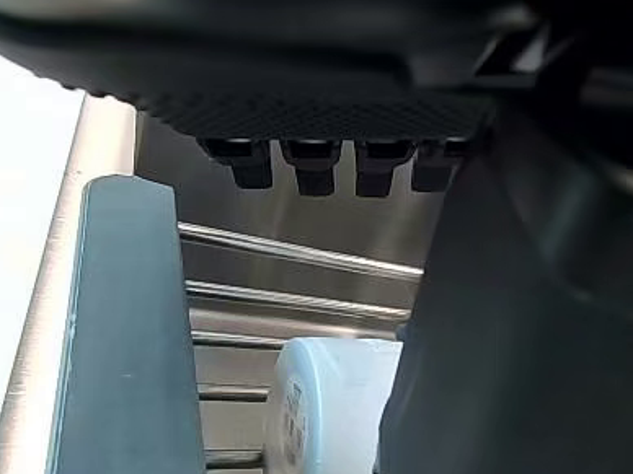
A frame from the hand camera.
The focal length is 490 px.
In this picture, how far from the camera is point [416, 333] in cm? Number only.
6.6
Which object lies further away from the lens, point [80, 145] or point [289, 132]?
point [80, 145]
Which is farther out, point [61, 391] or point [480, 401]?
point [61, 391]
I want to know how far point [480, 401] is from point [80, 145]. Report lengths in cm. Number only.
21.2
Looking at this photo, what's the depth of point [279, 417] in cm? Number only.
18.1
